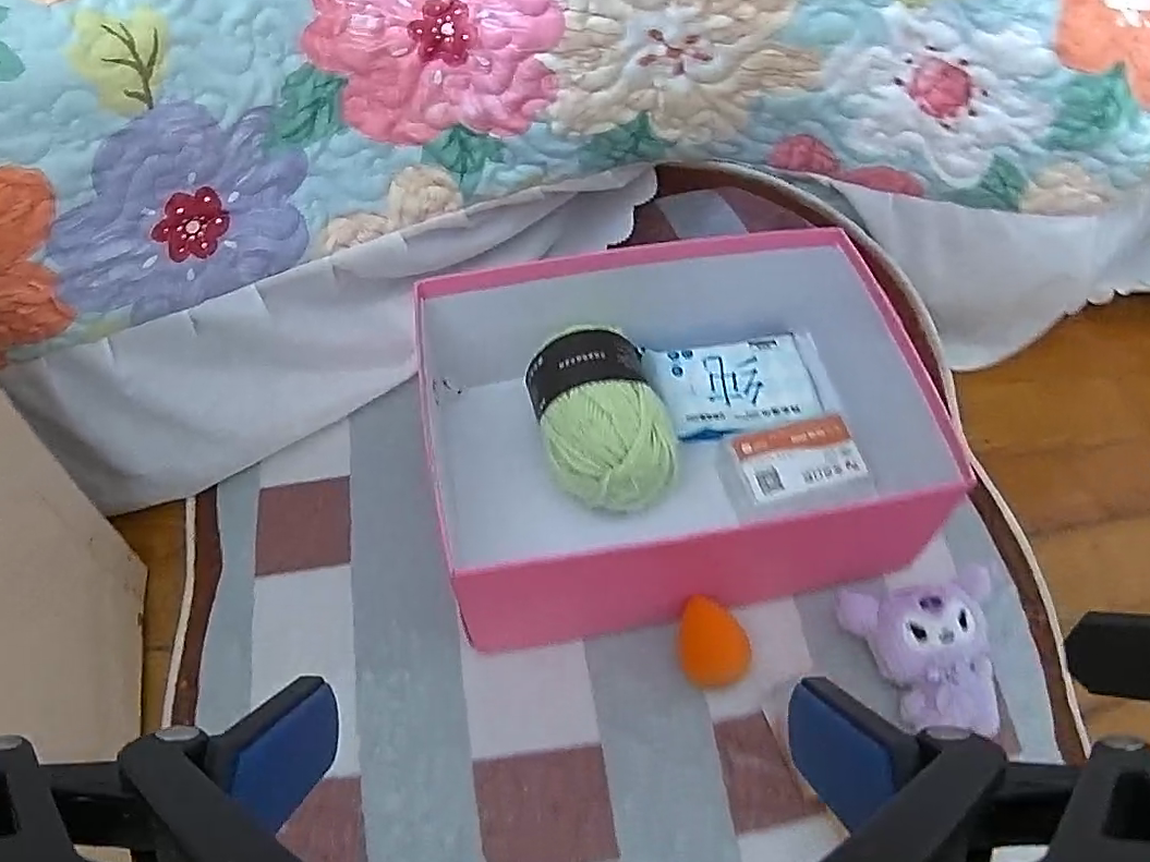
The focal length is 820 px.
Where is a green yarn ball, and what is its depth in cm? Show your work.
Pixel: (604, 434)
Endpoints: (595, 382), (626, 512)
Span in the image = √((626 - 595)² + (512 - 382)²) = 134 px
Physical span ≈ 7.9 cm
Distance from the camera = focal length · physical span / span in the image = 820 · 7.9 / 134 = 48.3 cm
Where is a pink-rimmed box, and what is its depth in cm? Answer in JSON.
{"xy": [544, 567], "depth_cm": 37.6}
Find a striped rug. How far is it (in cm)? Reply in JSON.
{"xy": [575, 773], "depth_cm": 42.3}
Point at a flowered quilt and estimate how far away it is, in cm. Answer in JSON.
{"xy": [125, 74], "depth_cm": 33.2}
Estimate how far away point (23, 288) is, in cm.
36.8
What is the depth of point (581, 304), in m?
0.510
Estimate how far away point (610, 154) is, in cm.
47.9
